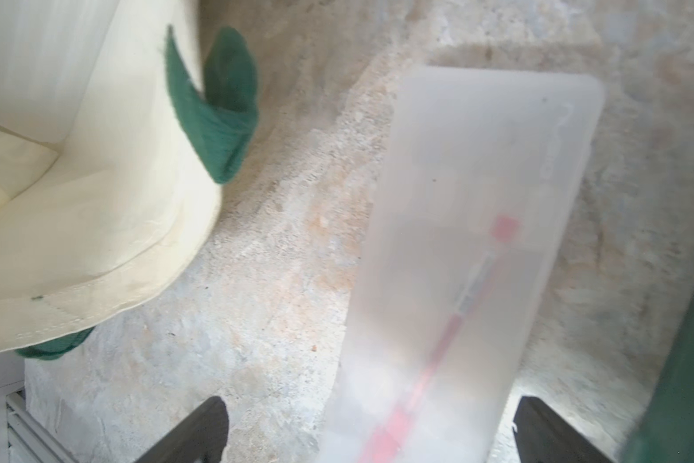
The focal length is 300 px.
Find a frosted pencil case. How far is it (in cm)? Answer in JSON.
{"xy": [464, 252], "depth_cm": 13.0}
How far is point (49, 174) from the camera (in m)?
0.276
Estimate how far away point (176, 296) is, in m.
0.240
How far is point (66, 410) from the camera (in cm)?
36.4
